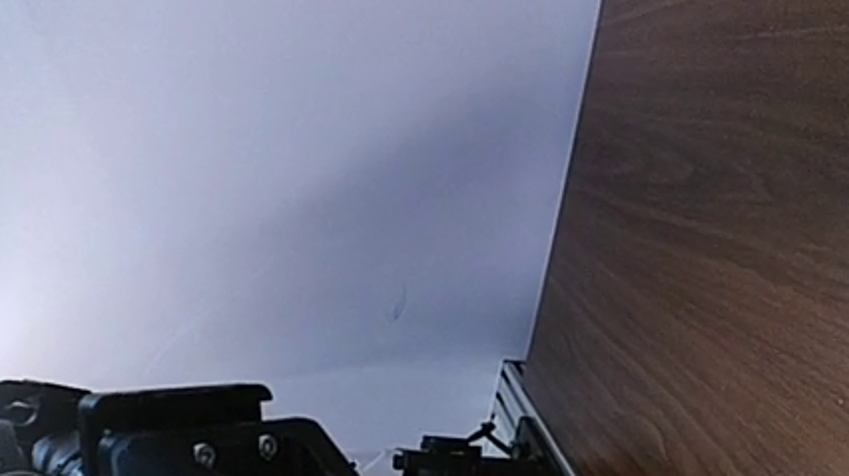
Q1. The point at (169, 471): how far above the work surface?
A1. 27.3cm

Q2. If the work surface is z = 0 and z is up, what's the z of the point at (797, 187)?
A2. 0.0cm

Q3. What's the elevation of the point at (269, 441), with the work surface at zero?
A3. 25.0cm

